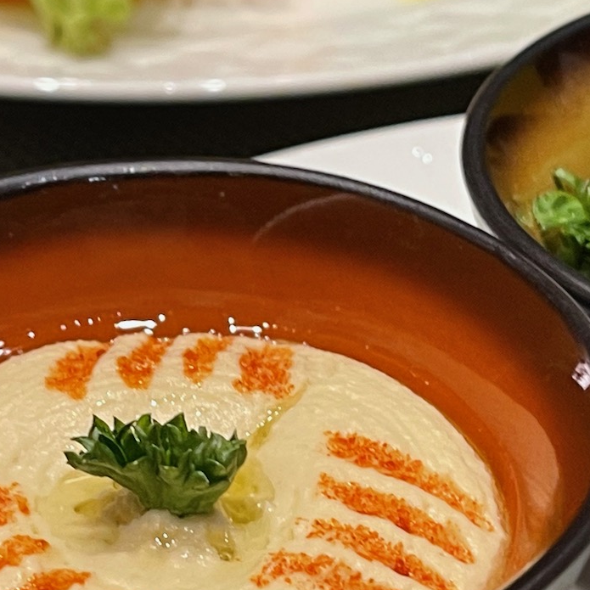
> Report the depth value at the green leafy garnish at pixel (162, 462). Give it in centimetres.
About 25.4cm from the camera.
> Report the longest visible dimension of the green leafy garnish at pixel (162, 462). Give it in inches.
0.8in, roughly.
